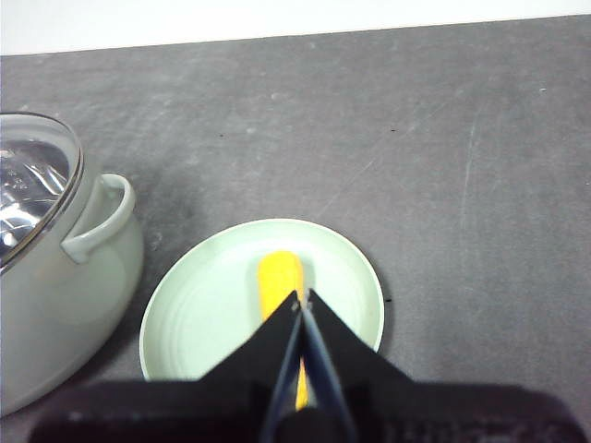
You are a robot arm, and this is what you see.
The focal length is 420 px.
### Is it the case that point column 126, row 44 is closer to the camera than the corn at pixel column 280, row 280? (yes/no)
No.

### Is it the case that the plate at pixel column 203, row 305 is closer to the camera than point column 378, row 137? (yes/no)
Yes.

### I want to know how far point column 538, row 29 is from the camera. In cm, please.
64.5

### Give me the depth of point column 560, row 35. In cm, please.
62.2

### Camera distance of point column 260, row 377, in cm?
8.0

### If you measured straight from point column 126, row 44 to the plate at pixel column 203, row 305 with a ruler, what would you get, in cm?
65.3

